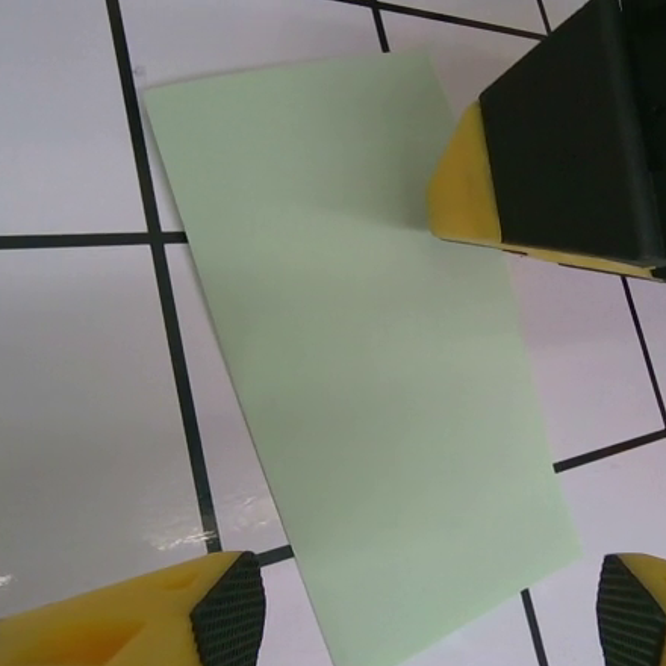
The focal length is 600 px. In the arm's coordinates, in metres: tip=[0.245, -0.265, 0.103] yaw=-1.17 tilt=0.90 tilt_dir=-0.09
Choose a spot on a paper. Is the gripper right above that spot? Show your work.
Paper: pixel (357, 404)
Going straight down, the gripper lands at: (262, 565)
Gap right in the image: about 0.028 m
Gap up in the image: about 0.051 m
Image right, in the arm's axes = (cos(yaw), sin(yaw)) = (cos(-1.17), sin(-1.17)) = (0.390, -0.921)
Image up, in the arm's axes = (-sin(yaw), cos(yaw)) = (0.921, 0.390)
Move = gap right * image right + gap up * image up = 0.028 * (0.390, -0.921) + 0.051 * (0.921, 0.390) = (0.058, -0.006) m
New position = tip + move = (0.245, -0.265) + (0.058, -0.006) = (0.303, -0.271) m
Length of the move = sqrt(0.058^2 + (-0.006)^2) = 0.058 m
Lined up (within 0.02 m)? 0.058 >= 0.02, so no
